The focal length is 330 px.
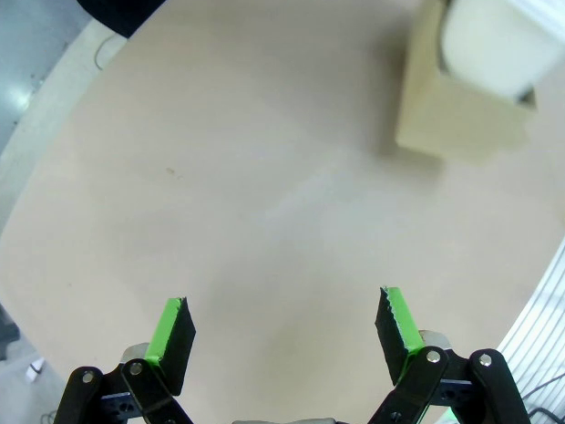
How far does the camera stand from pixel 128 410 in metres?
0.087

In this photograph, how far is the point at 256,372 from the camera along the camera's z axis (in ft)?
1.094

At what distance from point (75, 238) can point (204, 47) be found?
0.920ft

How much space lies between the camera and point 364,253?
1.103 ft

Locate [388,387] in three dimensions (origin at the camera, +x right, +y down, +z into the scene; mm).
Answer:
(121, 197, 325)

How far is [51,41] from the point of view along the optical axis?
1286 millimetres

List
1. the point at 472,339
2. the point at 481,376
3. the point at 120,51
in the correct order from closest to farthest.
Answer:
1. the point at 481,376
2. the point at 472,339
3. the point at 120,51

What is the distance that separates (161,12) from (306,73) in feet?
0.710

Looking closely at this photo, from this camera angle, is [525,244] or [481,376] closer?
[481,376]

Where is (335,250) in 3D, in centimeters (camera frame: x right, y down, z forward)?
(5.5, 4.0, 33.8)

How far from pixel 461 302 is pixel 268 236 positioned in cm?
23.2

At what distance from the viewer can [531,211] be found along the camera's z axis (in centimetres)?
32.9

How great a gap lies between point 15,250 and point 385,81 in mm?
530

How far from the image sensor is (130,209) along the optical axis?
349mm

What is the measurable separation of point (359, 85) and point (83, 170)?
1.127 feet

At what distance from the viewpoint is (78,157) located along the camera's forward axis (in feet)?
1.166

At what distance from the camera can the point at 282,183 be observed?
1.127ft

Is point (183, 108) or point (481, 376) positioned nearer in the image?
point (481, 376)

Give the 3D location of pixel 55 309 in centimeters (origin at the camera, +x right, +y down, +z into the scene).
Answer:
(-29.7, 12.7, 34.7)

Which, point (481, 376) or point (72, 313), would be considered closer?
point (481, 376)

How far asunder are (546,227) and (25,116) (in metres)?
2.022

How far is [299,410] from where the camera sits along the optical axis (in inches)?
12.93

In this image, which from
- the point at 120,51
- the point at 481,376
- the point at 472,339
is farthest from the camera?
the point at 120,51
